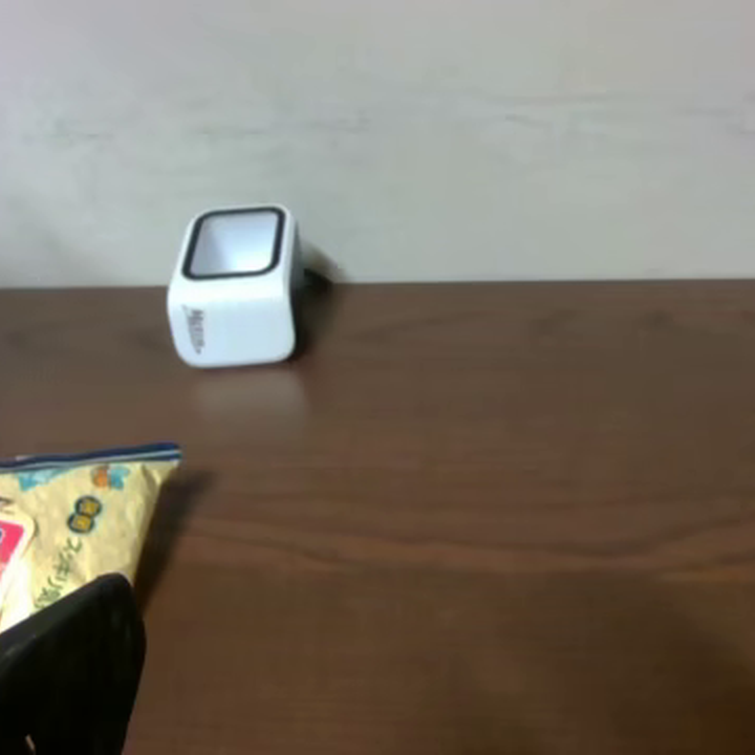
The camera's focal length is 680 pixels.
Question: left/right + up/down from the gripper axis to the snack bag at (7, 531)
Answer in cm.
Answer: Left 20.4 centimeters, down 11.6 centimeters.

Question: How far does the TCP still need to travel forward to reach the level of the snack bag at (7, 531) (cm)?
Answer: 17.0 centimeters.

